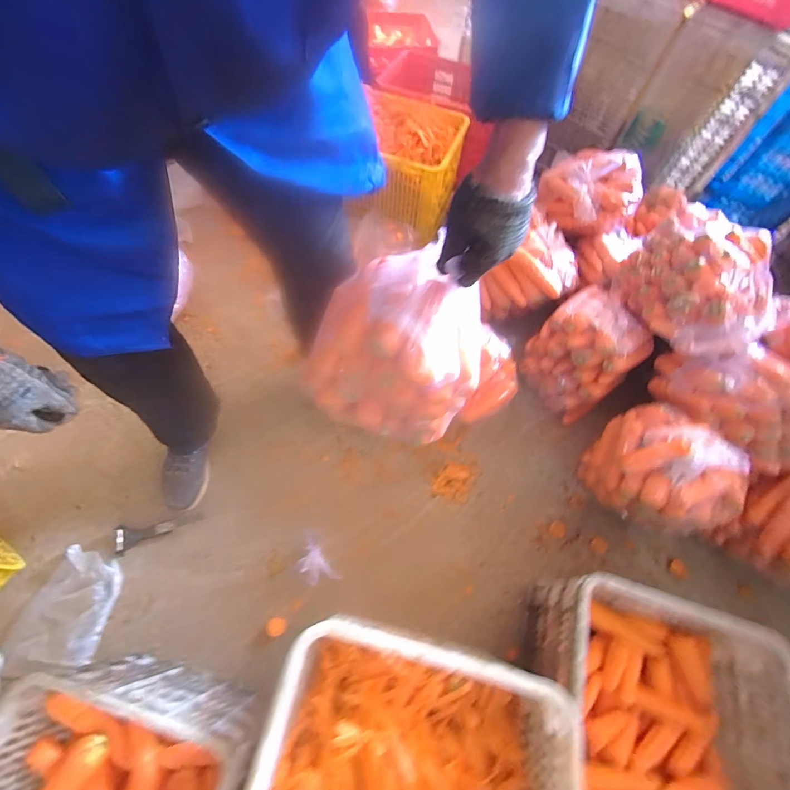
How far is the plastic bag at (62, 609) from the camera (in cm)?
79.8
